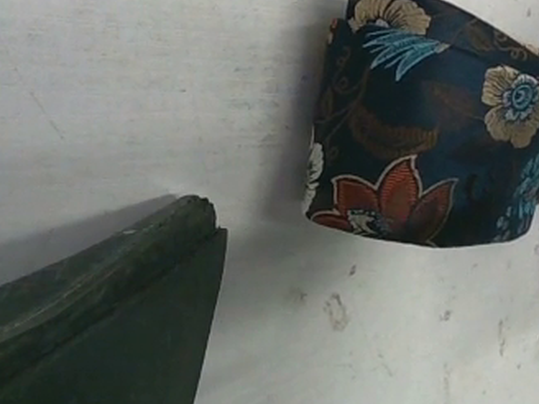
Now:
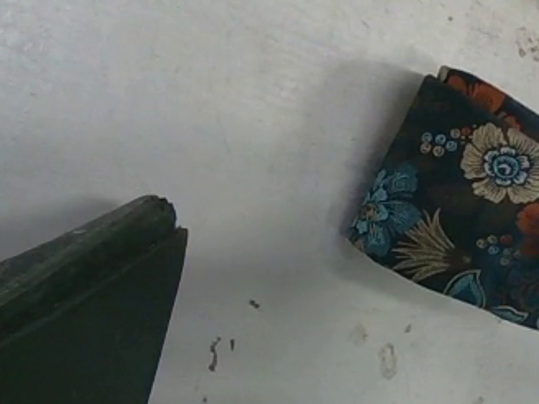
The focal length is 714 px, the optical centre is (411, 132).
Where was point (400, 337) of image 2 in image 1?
[345, 282]
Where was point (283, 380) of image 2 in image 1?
[213, 379]
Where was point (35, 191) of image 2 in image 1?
out of view
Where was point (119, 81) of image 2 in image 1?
out of view
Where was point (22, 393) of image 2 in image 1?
on the gripper
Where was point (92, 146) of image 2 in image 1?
out of view
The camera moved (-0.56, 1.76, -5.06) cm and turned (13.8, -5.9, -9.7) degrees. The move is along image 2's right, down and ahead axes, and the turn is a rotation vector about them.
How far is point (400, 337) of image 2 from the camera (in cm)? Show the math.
Same point in image 1: (345, 282)
Lens distortion: small
Without the rotation = (345, 282) rotated by (-13.8, 5.9, 9.7) degrees = (375, 464)
Disparity in y = 464 - 337 = 127 px
Pixels from centre = 464 - 132 = 332 px
Depth = (focal length * move down - pixels from centre * move ahead) / disparity = (714 * 1.76 - 332 * (-5.06)) / 127 = (1256.64 - (-1679.92)) / 127 = 2936.56 / 127 = 23.1 cm
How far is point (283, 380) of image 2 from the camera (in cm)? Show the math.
Same point in image 1: (213, 379)
Lens distortion: small
Without the rotation = (213, 379) rotated by (-13.8, 5.9, 9.7) degrees = (215, 546)
Disparity in y = 546 - 380 = 166 px
Pixels from centre = 546 - 132 = 414 px
Depth = (focal length * move down - pixels from centre * move ahead) / disparity = (714 * 1.76 - 414 * (-5.06)) / 166 = (1256.64 - (-2094.84)) / 166 = 3351.48 / 166 = 20.2 cm
